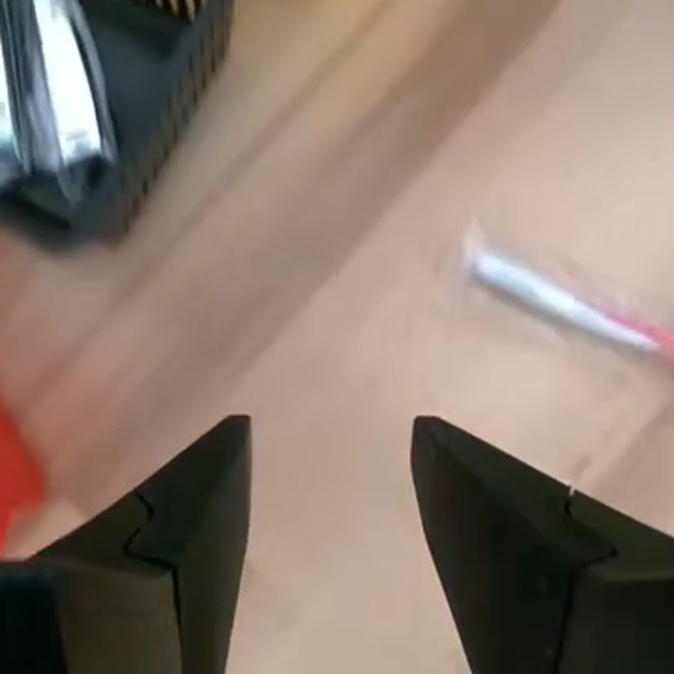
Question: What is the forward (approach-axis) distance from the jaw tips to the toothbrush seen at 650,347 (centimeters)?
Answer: 8.7 cm.

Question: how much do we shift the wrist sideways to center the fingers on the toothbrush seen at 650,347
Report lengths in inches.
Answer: Right by 4.3 in.

